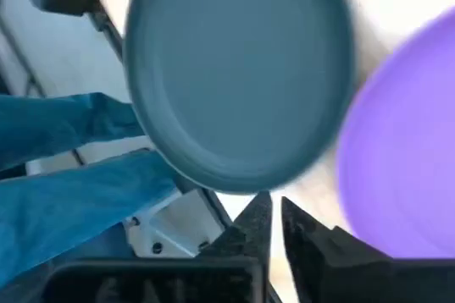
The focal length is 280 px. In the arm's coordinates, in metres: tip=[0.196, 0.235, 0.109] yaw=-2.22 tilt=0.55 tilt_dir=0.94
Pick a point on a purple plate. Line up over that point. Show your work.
Purple plate: at (427, 151)
Going straight down, the gripper lands at: (335, 137)
Gap right in the picture: about 0.055 m
Gap up in the picture: about -0.002 m
Picture right, in the arm's axes = (cos(yaw), sin(yaw)) = (cos(-2.22), sin(-2.22)) = (-0.605, -0.797)
Picture up, in the arm's axes = (-sin(yaw), cos(yaw)) = (0.797, -0.605)
Move = gap right * picture right + gap up * picture up = 0.055 * (-0.605, -0.797) + (-0.002) * (0.797, -0.605) = (-0.035, -0.043) m
Target = tip + move = (0.196, 0.235) + (-0.035, -0.043) = (0.161, 0.192) m
Distance to move = sqrt((-0.035)^2 + (-0.043)^2) = 0.055 m
Lined up to begin with (within 0.02 m)? 0.055 >= 0.02, so no
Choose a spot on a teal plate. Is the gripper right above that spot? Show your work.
Teal plate: at (239, 63)
Going straight down, the gripper lands at: (335, 137)
Gap right in the picture: about -0.080 m
Gap up in the picture: about 0.045 m
Picture right, in the arm's axes = (cos(yaw), sin(yaw)) = (cos(-2.22), sin(-2.22)) = (-0.605, -0.797)
Picture up, in the arm's axes = (-sin(yaw), cos(yaw)) = (0.797, -0.605)
Move = gap right * picture right + gap up * picture up = -0.080 * (-0.605, -0.797) + 0.045 * (0.797, -0.605) = (0.084, 0.037) m
Target = tip + move = (0.196, 0.235) + (0.084, 0.037) = (0.280, 0.272) m
Distance to move = sqrt(0.084^2 + 0.037^2) = 0.092 m
Lined up (within 0.02 m)? 0.092 >= 0.02, so no
